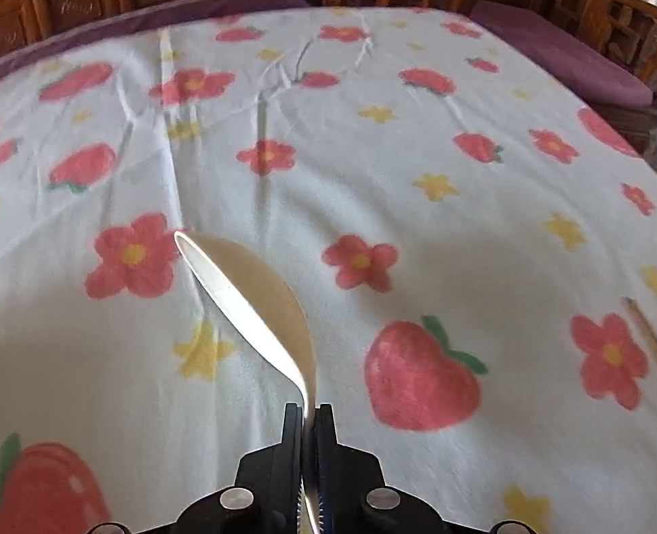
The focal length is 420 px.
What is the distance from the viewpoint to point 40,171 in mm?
234

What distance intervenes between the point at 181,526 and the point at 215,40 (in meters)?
0.424

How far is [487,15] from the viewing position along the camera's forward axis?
836mm

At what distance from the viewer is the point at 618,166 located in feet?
0.953

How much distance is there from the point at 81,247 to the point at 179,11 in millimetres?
831

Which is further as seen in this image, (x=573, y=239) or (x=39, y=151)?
(x=39, y=151)

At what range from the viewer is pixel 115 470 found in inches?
4.99

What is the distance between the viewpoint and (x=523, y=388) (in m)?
0.160

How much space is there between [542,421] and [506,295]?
65 millimetres

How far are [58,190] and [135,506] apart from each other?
197 millimetres

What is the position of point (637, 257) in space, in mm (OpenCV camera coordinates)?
(205, -13, 221)

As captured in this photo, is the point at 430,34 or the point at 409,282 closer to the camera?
the point at 409,282

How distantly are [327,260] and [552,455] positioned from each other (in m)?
0.134

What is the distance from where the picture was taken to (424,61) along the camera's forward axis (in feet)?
1.187

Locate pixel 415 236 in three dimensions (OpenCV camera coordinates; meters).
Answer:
(0.044, -0.016, 0.210)

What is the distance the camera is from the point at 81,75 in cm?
33.1

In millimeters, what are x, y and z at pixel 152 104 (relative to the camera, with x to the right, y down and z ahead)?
(-132, -129, 285)

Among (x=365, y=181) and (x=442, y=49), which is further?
(x=442, y=49)

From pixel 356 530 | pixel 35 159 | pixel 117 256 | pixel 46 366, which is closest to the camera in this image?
pixel 356 530

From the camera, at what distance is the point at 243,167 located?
0.237 metres

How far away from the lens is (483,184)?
0.244 metres

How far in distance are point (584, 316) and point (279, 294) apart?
0.526 feet

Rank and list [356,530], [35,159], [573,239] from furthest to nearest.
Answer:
[35,159], [573,239], [356,530]
